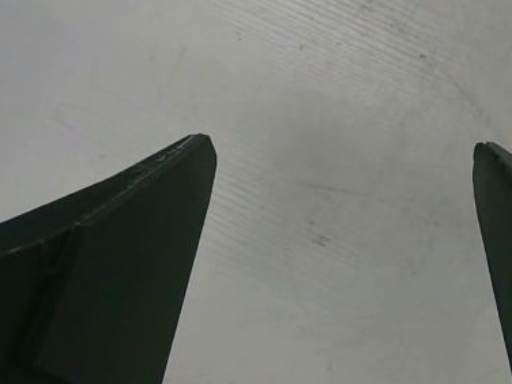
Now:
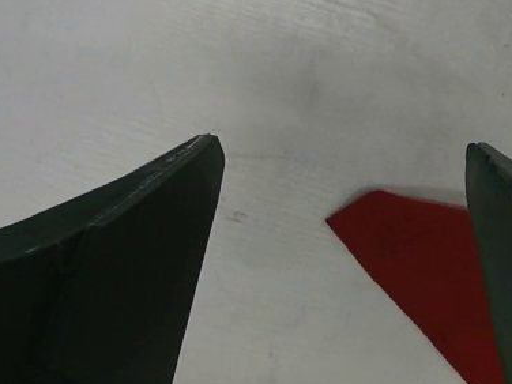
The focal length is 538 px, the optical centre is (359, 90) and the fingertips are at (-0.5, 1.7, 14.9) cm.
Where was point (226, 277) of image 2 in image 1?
[303, 292]
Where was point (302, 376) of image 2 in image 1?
out of view
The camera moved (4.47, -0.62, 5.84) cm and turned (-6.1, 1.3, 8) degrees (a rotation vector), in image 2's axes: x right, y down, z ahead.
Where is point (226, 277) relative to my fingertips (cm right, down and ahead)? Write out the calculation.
Match in image 1: (303, 292)
Lens distortion: small
Corrected for the turn = (303, 292) rotated by (6.1, -1.3, -8) degrees = (317, 236)
Parallax in x = 317 - 226 = 91 px
Pixels from centre = 317 - 359 = -42 px
Depth = (focal length × move right - pixels from centre × move ahead) / parallax = (538 × 4.47 - (-42) × 5.84) / 91 = (2404.86 - (-245.28)) / 91 = 2650.14 / 91 = 29.1 cm
Right of the camera = (x - centre x) × depth / focal length = (226 - 359) × 29.1 / 538 = -7.2 cm
Down from the camera = (y - centre y) × depth / focal length = (277 - 90) × 29.1 / 538 = 10.1 cm
From the fingertips = (right, down, depth) - fingertips = (-7.2, 10.1, 29.1) - (-0.5, 1.7, 14.9) = (-6.7, 8.4, 14.2) cm
If I closed now, would that point be between the fingertips? no
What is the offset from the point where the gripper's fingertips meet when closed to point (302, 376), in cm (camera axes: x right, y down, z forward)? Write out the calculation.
Match in image 1: out of view, so can't triangulate
Estimated depth ≈ 30.1 cm
Right of the camera ≈ -3.2 cm
Down from the camera ≈ 16.2 cm
From the fingertips = (right, down, depth) - fingertips = (-3.2, 16.2, 30.1) - (-0.5, 1.7, 14.9) = (-2.7, 14.5, 15.2) cm
If I closed now, would that point be between the fingertips? no
